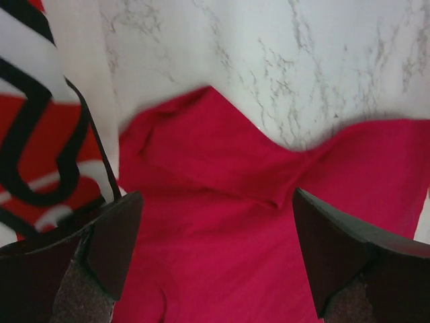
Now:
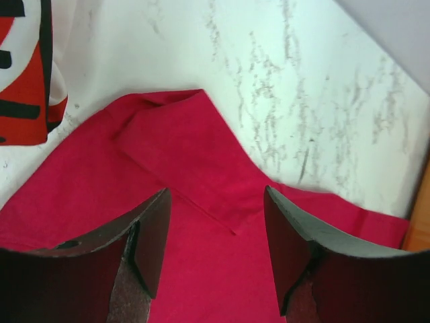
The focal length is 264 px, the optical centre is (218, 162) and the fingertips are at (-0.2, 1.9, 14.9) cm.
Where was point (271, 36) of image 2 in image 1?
[279, 32]
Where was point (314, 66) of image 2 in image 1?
[330, 42]
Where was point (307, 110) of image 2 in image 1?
[327, 89]
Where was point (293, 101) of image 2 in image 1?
[313, 87]
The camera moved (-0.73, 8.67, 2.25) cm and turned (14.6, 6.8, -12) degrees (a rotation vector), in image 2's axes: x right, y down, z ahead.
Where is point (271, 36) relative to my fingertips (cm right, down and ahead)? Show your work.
In image 1: (279, 32)
Lens distortion: small
Without the rotation = (279, 32) rotated by (-14.6, -6.8, 12) degrees = (260, 120)
Shift in y = 120 - 36 = 84 px
Pixels from centre = 120 - 162 = -42 px
Depth = (focal length * move down - pixels from centre * move ahead) / shift = (264 * 8.67 - (-42) * 2.25) / 84 = (2288.88 - (-94.5)) / 84 = 2383.38 / 84 = 28.4 cm
Right of the camera ~ 5.7 cm
Down from the camera ~ -13.7 cm
From the fingertips = (right, down, depth) - fingertips = (5.7, -13.7, 28.4) - (-0.2, 1.9, 14.9) = (5.9, -15.6, 13.5) cm
Between the fingers? no
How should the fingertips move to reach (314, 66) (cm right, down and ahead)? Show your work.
In image 1: (330, 42)
Lens distortion: small
Without the rotation = (330, 42) rotated by (-14.6, -6.8, 12) degrees = (302, 139)
Shift in y = 139 - 66 = 73 px
Pixels from centre = 139 - 162 = -23 px
Depth = (focal length * move down - pixels from centre * move ahead) / shift = (264 * 8.67 - (-23) * 2.25) / 73 = (2288.88 - (-51.75)) / 73 = 2340.63 / 73 = 32.1 cm
Right of the camera ~ 11.8 cm
Down from the camera ~ -11.8 cm
From the fingertips = (right, down, depth) - fingertips = (11.8, -11.8, 32.1) - (-0.2, 1.9, 14.9) = (12.0, -13.7, 17.2) cm
Between the fingers? no
